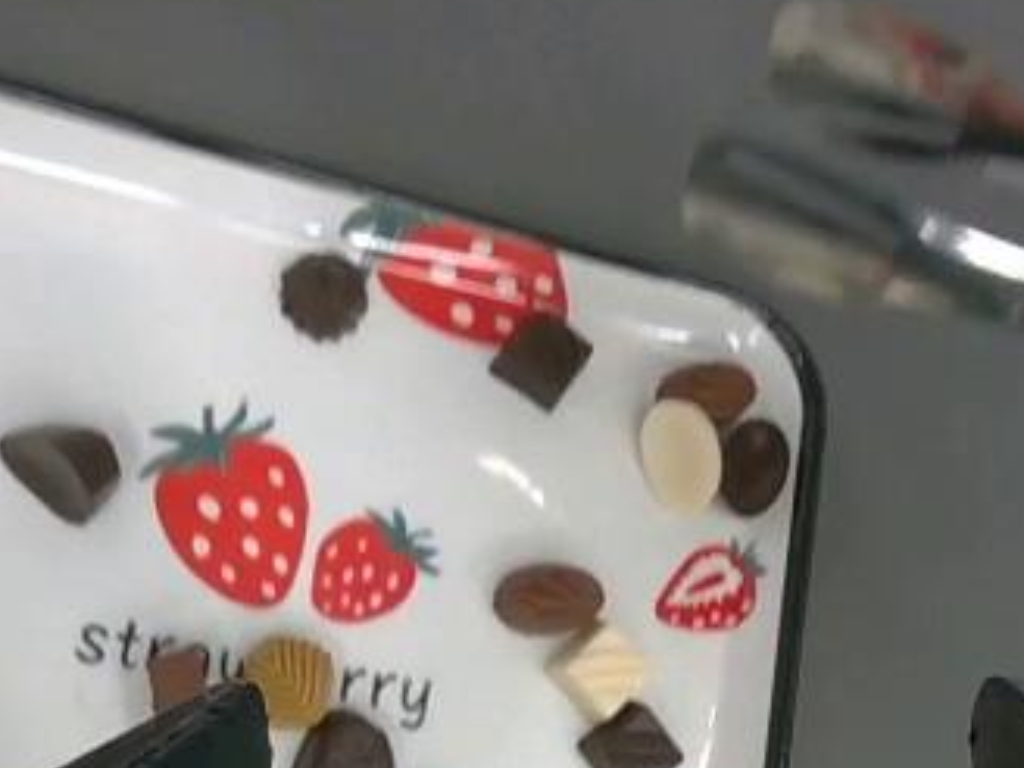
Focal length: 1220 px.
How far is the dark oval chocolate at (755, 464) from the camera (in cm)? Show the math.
Physical size ≈ 3.3 cm
Opposite edges: (755, 419), (755, 513)
Size in the image = 513 - 419 = 94 px
Distance = focal length × physical size / size in the image = 1220 × 3.3 / 94 = 42.8 cm
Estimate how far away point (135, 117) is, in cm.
37.9
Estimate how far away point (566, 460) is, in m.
0.42
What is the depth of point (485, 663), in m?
0.40
